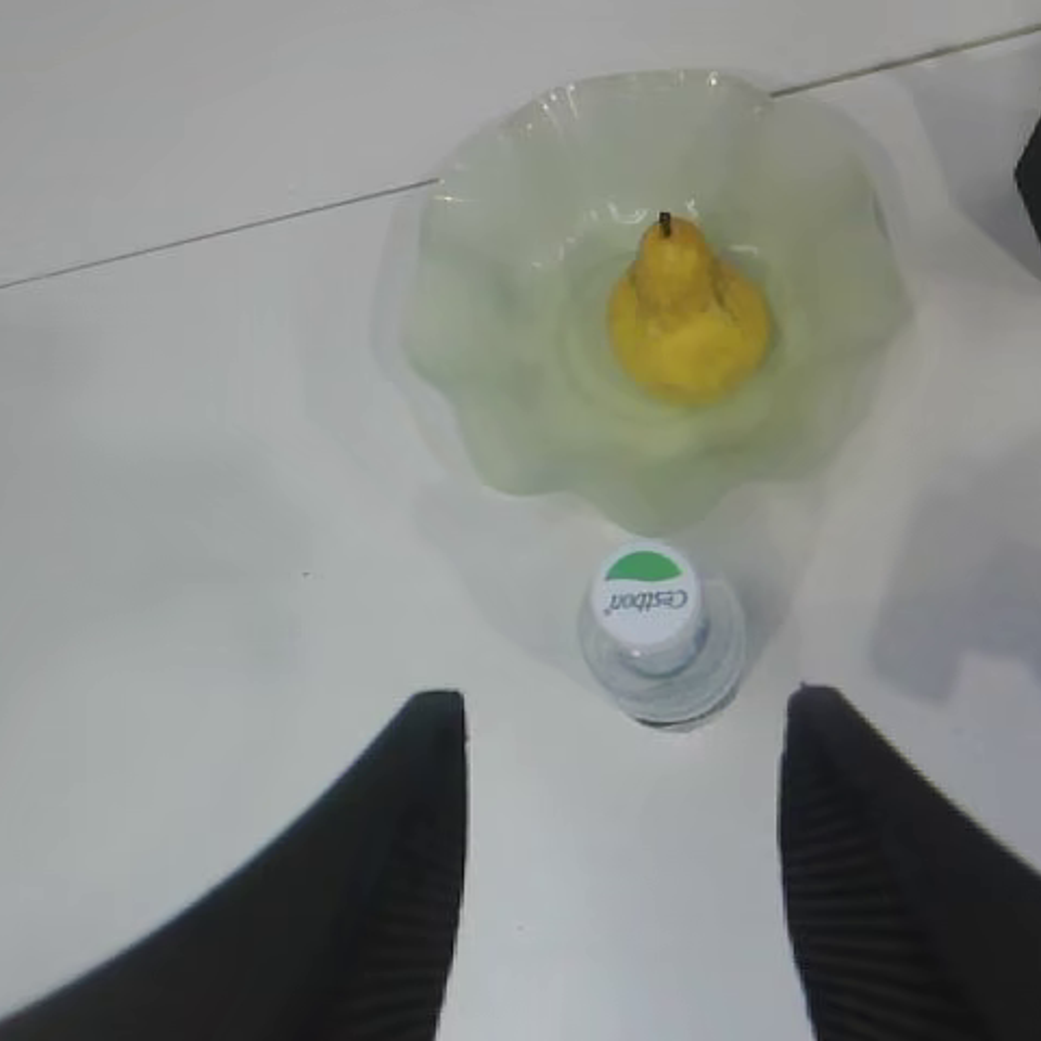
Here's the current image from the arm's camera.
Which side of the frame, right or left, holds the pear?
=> right
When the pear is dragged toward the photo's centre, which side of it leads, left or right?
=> left
